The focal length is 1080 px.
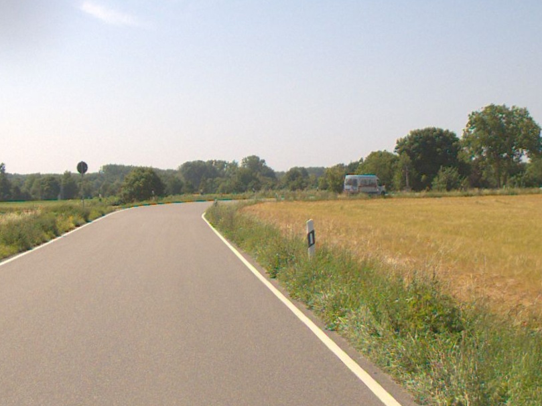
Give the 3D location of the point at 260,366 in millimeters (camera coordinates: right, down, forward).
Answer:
(-97, 1408, 9771)

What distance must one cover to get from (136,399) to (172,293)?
8.62m

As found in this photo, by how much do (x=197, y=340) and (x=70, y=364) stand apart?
2.00 meters

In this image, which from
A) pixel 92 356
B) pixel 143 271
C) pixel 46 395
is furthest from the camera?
pixel 143 271

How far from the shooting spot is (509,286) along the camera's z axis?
14.8 meters

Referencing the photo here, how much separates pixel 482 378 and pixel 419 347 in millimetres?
1510

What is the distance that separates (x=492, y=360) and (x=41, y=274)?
13.6m

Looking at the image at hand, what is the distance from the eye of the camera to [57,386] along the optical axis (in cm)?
854

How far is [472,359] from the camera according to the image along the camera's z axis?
8275 mm

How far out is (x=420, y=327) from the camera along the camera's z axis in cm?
966

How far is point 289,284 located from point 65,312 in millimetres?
4647

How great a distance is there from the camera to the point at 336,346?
1107cm

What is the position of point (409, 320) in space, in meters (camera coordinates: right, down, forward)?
(1.25, 1.01, 9.94)

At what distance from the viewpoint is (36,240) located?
102ft

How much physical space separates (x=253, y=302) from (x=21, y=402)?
7559 mm

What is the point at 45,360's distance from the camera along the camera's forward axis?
9.86 meters

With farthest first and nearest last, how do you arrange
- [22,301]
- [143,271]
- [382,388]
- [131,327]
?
[143,271] > [22,301] > [131,327] > [382,388]

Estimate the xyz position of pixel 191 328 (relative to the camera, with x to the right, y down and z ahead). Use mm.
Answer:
(-925, 1385, 12450)

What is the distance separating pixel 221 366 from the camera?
31.9 ft

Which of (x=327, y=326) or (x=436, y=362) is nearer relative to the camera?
(x=436, y=362)

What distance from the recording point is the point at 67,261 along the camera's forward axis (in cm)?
2400

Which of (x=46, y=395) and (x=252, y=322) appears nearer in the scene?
(x=46, y=395)

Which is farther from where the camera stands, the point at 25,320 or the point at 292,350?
the point at 25,320
